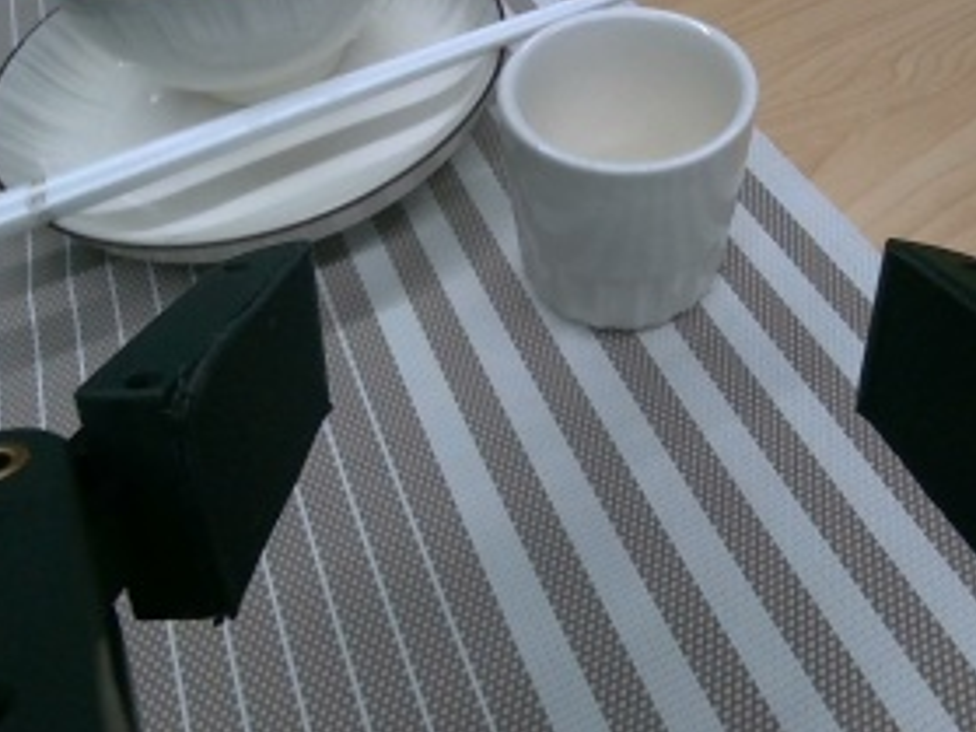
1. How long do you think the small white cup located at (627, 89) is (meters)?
0.088 meters
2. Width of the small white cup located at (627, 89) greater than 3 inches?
No
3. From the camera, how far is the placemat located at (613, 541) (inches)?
7.6 inches
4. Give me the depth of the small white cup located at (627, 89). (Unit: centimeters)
22.2 centimeters
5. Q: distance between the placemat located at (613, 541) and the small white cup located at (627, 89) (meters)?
0.127 meters
